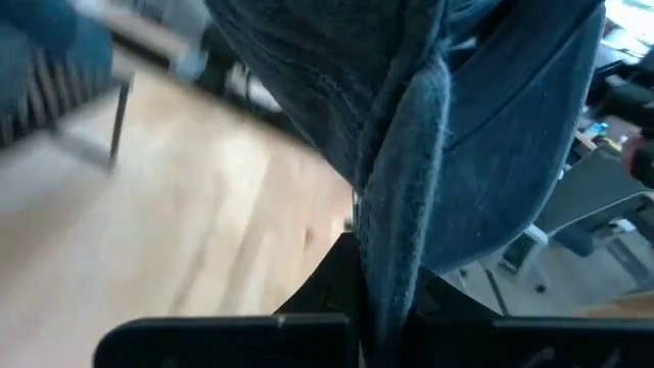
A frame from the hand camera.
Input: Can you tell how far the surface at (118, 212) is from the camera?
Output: 40.6cm.
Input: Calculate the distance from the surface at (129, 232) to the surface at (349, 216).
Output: 38.2cm.
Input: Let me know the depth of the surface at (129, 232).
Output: 39.3cm.
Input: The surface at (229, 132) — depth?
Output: 64.5cm.
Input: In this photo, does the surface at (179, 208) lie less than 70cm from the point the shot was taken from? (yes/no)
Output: Yes.
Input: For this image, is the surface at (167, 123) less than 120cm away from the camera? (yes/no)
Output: Yes.
